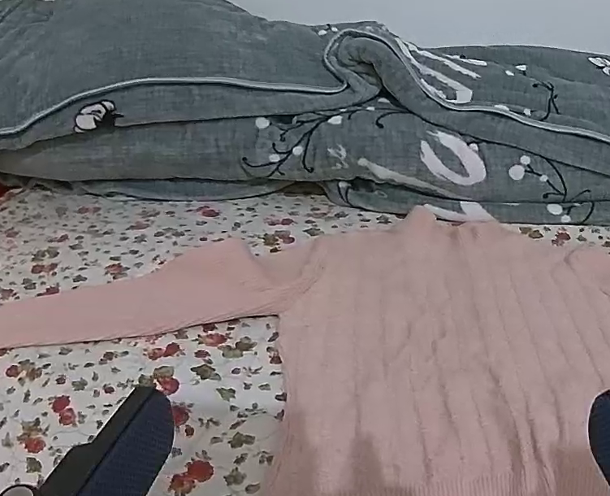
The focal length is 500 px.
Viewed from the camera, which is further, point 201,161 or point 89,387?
point 201,161

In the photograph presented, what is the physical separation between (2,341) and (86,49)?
0.440 meters

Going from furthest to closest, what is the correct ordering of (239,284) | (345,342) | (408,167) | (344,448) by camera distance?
(408,167) → (239,284) → (345,342) → (344,448)

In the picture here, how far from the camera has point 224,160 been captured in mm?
691

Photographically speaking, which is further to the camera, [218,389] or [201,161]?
[201,161]

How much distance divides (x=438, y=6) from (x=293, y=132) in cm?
44.4

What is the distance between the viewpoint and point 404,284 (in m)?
0.538

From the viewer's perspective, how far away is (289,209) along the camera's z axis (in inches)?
28.13

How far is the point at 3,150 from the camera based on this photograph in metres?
0.696

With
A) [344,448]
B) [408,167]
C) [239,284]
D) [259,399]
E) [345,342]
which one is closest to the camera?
[344,448]

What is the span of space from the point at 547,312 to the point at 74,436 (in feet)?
1.521

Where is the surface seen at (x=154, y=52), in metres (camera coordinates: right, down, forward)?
(-0.222, -0.275, 0.657)

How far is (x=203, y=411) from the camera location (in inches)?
15.05

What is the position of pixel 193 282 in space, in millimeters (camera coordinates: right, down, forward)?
(-120, 36, 526)

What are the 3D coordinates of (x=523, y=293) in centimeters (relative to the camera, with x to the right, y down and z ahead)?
(23.7, 5.0, 50.8)

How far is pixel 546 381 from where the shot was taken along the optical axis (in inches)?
15.01

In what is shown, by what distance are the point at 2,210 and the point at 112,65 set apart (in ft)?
1.068

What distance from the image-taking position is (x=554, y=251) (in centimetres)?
58.9

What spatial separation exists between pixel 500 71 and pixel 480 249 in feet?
1.153

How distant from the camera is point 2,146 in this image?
663 millimetres

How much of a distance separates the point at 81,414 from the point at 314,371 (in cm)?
20.6

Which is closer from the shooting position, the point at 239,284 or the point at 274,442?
the point at 274,442

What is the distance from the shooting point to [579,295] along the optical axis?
0.495 m
